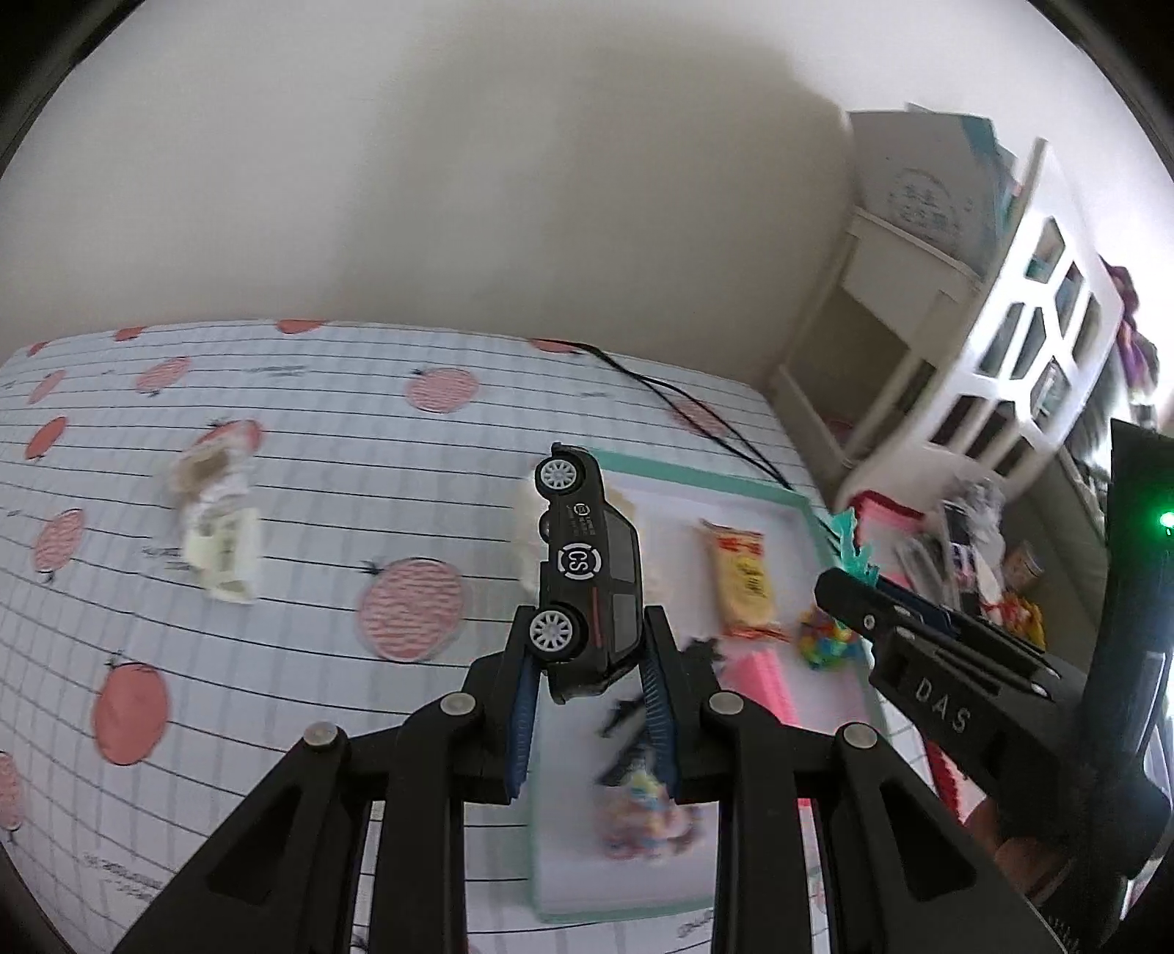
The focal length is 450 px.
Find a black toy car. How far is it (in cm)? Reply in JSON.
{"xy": [585, 630], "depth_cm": 10.0}
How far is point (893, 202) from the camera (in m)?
0.349
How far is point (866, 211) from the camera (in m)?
0.402
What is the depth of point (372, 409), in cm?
34.0
